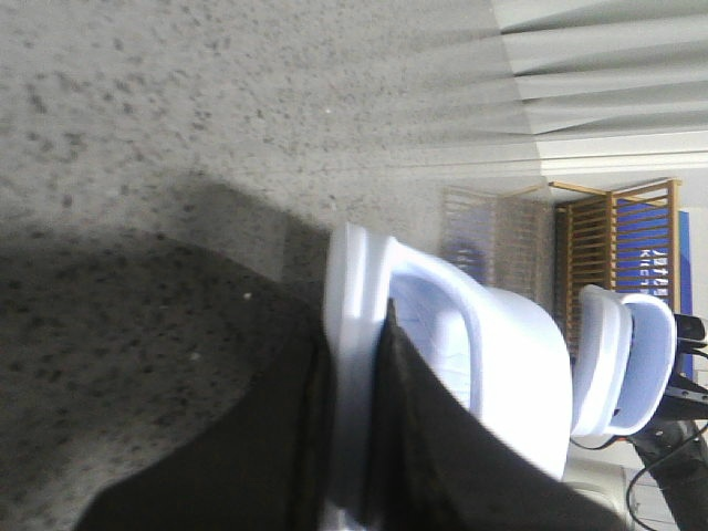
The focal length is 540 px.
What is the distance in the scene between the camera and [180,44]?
14.8cm

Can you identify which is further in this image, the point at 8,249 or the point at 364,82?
the point at 364,82

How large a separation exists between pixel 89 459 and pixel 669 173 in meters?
1.27

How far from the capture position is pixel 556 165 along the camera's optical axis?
3.727 ft

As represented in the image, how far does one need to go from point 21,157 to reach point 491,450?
10.0cm

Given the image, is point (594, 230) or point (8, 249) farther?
point (594, 230)

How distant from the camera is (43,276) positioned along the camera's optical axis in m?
0.11

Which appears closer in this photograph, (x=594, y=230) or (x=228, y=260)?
(x=228, y=260)

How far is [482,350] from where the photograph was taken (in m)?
0.16

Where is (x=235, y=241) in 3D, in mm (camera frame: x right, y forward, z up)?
(-38, 170, 0)

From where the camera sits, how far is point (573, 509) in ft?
0.20

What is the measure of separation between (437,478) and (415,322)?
0.449 ft

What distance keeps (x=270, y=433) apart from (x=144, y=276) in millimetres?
76

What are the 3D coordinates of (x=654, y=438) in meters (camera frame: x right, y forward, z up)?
(0.284, 0.519, -0.187)

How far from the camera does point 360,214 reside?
10.33 inches

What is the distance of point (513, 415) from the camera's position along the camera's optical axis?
6.57 inches

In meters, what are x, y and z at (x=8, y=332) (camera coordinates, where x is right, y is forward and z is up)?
(-0.066, 0.104, -0.017)

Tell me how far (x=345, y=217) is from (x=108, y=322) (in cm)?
13.4

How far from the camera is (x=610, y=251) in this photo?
131.2 cm

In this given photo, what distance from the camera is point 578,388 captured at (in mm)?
349

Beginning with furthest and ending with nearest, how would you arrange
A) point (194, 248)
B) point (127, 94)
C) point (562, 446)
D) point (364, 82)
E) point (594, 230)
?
point (594, 230) > point (364, 82) > point (562, 446) > point (194, 248) > point (127, 94)

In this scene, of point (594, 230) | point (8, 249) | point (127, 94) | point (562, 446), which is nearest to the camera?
point (8, 249)

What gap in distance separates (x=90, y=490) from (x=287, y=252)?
0.10 meters
